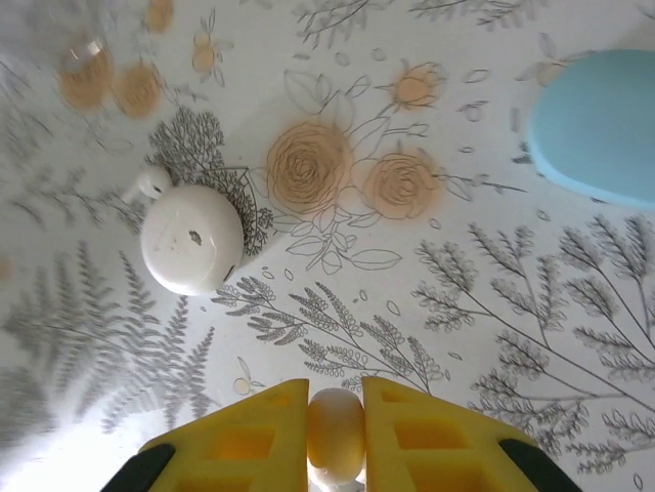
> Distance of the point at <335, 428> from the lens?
~8.3 cm.
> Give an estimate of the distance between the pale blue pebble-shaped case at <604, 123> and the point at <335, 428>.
~10.9 cm.
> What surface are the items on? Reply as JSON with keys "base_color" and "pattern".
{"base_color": "white", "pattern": "floral"}
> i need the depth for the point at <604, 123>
~11.2 cm.
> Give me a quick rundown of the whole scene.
A yellow gripper at the bottom edge has a rounded white and orange-tinted object between its fingers. A glossy white rounded item with a smaller white piece touching it sits on the left, and a smooth pale blue rounded item is cut off by the right edge. Everything is over a pale surface printed with flowers and leaves.
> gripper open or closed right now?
It's closed around a small rounded object.
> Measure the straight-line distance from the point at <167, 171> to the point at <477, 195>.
~14.5 cm.
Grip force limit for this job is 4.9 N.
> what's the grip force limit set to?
4.9 N
